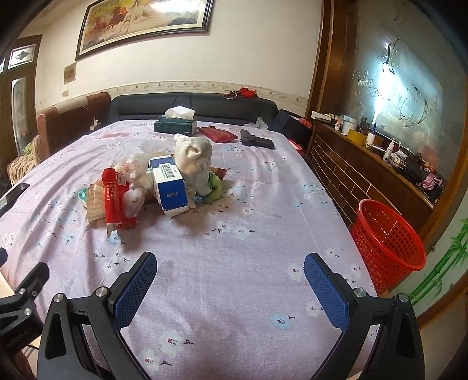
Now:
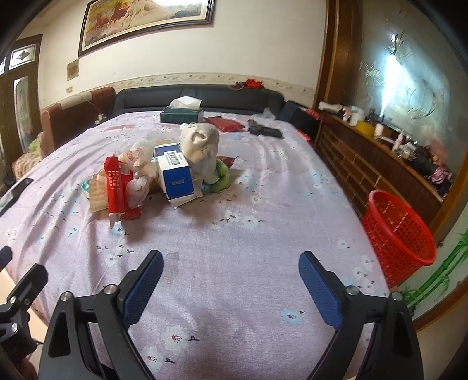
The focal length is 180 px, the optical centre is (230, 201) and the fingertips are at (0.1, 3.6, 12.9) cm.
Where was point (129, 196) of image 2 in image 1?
[125, 207]
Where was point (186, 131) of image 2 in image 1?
[180, 145]
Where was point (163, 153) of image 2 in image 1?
[158, 165]
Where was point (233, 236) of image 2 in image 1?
[225, 246]
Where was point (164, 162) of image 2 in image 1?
[159, 174]
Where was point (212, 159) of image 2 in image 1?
[205, 171]
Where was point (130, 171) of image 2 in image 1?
[126, 181]
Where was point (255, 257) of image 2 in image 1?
[246, 266]
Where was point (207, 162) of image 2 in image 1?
[200, 174]
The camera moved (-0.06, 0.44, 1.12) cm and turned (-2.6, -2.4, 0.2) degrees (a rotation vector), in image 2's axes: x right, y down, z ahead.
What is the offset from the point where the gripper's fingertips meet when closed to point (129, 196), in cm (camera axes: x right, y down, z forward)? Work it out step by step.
In image 1: (125, 207)
Lens distortion: too large to triangulate
Depth by eye ~ 19.7 cm
Right of the camera ~ -12.5 cm
Down from the camera ~ -0.6 cm
From the fingertips = (right, down, depth) - fingertips = (-12.5, -0.6, 19.7) - (0.1, 3.6, 12.9) = (-12.6, -4.2, 6.8) cm
Is that point where the fingertips would close? no
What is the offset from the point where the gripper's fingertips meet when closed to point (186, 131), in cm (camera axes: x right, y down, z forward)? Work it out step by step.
In image 1: (180, 145)
Lens distortion: small
With the camera's turn undone = (180, 145) rotated by (2.6, 2.4, -0.2) degrees = (187, 137)
Parallax in y = 137 - 131 = 6 px, too small to triangulate
Depth by eye ~ 22.8 cm
Right of the camera ~ -6.1 cm
Down from the camera ~ -9.6 cm
From the fingertips = (right, down, depth) - fingertips = (-6.1, -9.6, 22.8) - (0.1, 3.6, 12.9) = (-6.2, -13.2, 9.9) cm
Is that point where the fingertips would close? no
